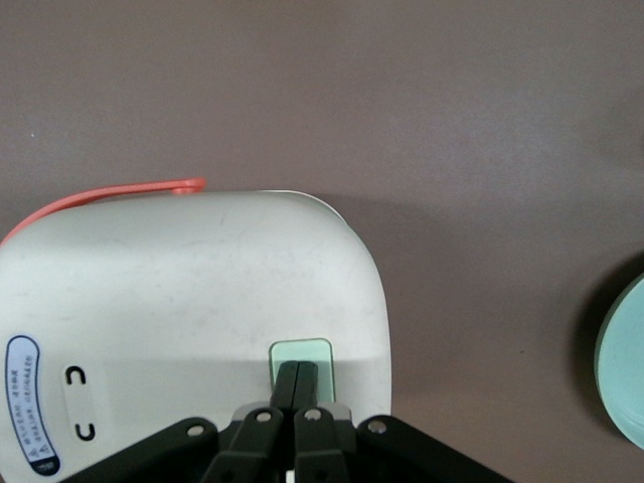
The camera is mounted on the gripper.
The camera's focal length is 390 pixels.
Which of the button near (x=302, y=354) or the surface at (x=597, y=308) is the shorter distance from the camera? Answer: button near (x=302, y=354)
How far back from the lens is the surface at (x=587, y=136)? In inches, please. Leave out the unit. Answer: 12.6
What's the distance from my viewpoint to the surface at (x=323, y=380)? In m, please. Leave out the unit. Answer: 0.161
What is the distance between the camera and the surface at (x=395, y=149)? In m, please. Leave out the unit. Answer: 0.323
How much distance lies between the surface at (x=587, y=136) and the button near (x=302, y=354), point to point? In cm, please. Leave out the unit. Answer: 31.0
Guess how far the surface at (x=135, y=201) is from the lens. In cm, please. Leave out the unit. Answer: 17.3
